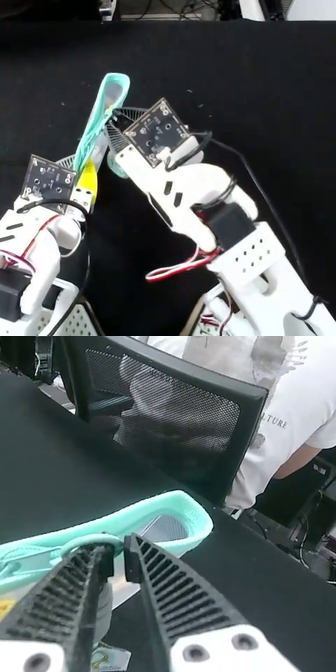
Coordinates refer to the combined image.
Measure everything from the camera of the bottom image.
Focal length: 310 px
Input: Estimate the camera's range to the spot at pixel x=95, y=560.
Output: 11.5 cm
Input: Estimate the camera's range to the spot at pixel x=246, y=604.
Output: 36.5 cm
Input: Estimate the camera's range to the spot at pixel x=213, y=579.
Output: 37.9 cm
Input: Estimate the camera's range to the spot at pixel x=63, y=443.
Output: 50.6 cm
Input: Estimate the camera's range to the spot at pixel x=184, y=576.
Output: 10.7 cm
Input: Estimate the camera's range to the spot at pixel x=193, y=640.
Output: 7.8 cm
